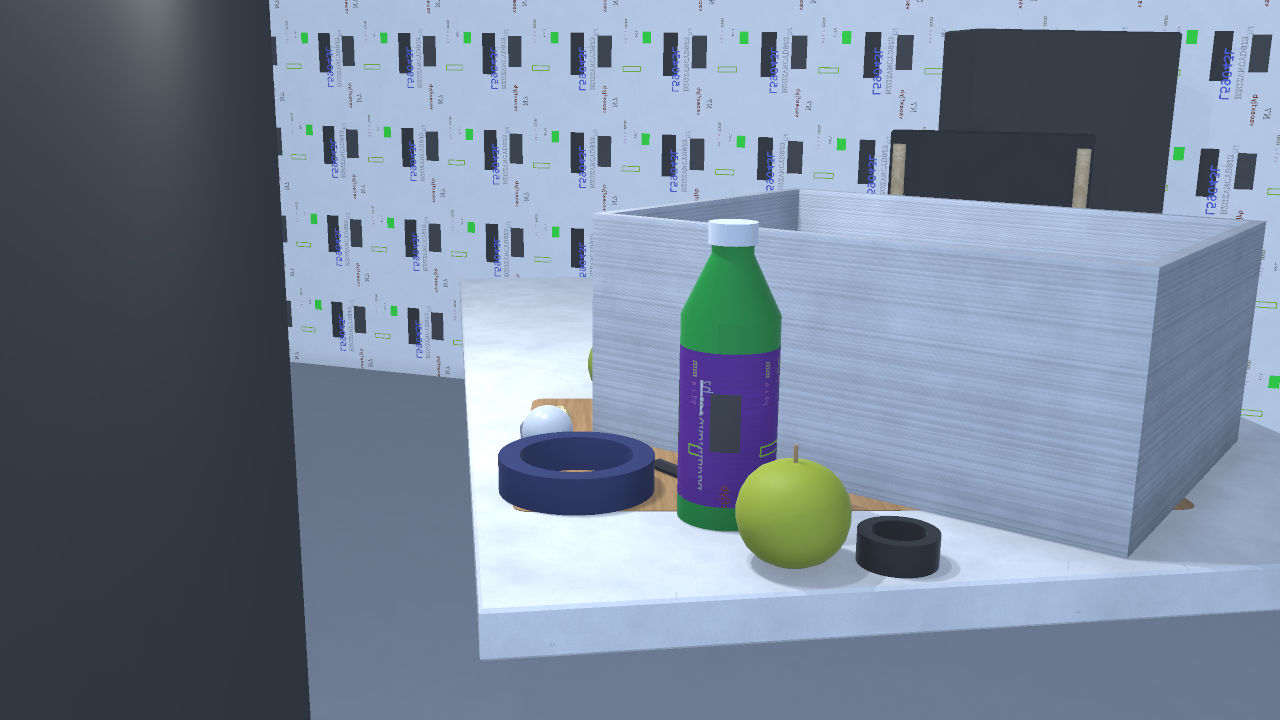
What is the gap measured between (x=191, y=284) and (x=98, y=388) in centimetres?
29.2

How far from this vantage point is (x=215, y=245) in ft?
3.739

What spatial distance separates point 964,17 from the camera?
312.7cm

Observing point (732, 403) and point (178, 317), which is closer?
point (732, 403)

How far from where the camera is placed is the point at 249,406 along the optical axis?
1.305m

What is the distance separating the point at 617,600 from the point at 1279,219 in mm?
2905

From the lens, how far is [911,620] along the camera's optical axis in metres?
0.653

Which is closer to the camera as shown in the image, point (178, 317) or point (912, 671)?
point (178, 317)

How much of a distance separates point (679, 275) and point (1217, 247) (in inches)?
13.85

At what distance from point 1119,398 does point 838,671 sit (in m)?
1.382

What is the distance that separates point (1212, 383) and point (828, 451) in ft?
0.881

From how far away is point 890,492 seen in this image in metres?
0.773

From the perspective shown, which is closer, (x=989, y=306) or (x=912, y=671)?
(x=989, y=306)

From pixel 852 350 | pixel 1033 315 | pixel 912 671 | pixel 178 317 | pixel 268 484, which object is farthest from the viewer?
pixel 912 671

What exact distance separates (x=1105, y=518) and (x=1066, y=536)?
0.087 feet

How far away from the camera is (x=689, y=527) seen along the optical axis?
2.393 feet

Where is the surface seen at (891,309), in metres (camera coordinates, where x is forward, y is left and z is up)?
(0.749, -0.159, 0.032)

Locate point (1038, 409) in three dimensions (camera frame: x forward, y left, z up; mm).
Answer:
(703, -236, -29)

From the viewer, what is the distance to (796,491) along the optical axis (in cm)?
64.2

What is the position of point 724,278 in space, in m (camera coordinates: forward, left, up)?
(0.699, -0.050, 0.048)

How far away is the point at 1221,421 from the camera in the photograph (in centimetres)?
85.6

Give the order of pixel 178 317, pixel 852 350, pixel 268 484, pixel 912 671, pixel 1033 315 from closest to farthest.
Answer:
1. pixel 1033 315
2. pixel 852 350
3. pixel 178 317
4. pixel 268 484
5. pixel 912 671

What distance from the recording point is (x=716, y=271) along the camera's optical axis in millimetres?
702
